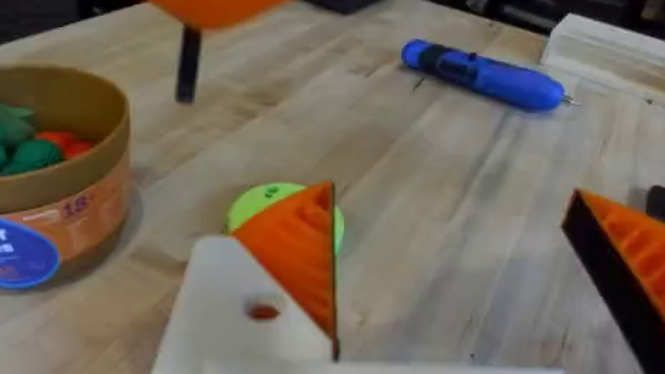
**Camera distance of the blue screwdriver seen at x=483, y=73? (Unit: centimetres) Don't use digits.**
sixty-six centimetres

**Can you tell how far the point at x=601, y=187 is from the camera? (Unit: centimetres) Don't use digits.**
fifty-three centimetres

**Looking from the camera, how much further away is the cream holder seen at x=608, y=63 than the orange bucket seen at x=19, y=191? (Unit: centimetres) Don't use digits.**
forty-eight centimetres

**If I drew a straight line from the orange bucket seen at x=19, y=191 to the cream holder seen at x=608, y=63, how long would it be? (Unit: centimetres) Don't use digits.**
seventy-seven centimetres

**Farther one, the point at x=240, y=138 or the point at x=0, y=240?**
the point at x=240, y=138

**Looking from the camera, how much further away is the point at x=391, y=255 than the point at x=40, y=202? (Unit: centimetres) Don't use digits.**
twelve centimetres

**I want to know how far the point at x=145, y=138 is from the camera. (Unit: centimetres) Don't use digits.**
fifty centimetres

